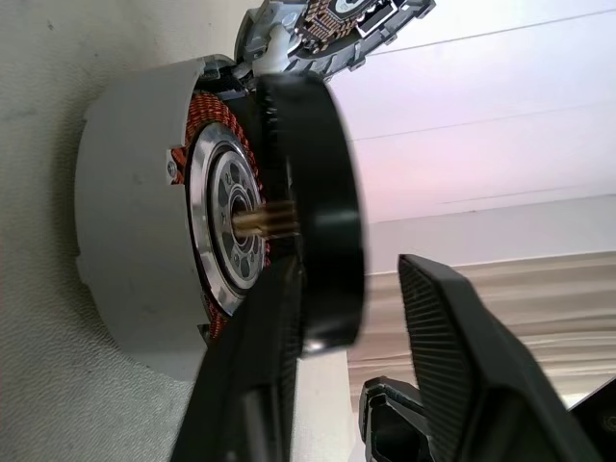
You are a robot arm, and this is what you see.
Quick one: the spot at column 12, row 212 or the spot at column 316, row 122, which is farther out from the camera? Use a full sentence.
From the camera's viewpoint, the farther of the spot at column 316, row 122 and the spot at column 12, row 212 is the spot at column 316, row 122.

Estimate how far from the lens the spot at column 171, row 94 is. Use a full sentence.
The spot at column 171, row 94 lies at roughly 3.8 inches from the camera.

the depth at the spot at column 127, row 142? Use a full sentence.
The spot at column 127, row 142 has a depth from the camera of 3.6 inches.

how far between the spot at column 127, row 142 and the spot at column 193, row 186
Use a full sentence.
The direct distance between the spot at column 127, row 142 and the spot at column 193, row 186 works out to 0.7 inches.

Is the separation between the spot at column 363, row 248 and the camera under 2 inches? Write 1 for yes and 0 for no.
0

how far is it the spot at column 363, row 248 to the spot at column 316, row 122
Use a full sentence.
The 3D distance between the spot at column 363, row 248 and the spot at column 316, row 122 comes to 1.4 inches.

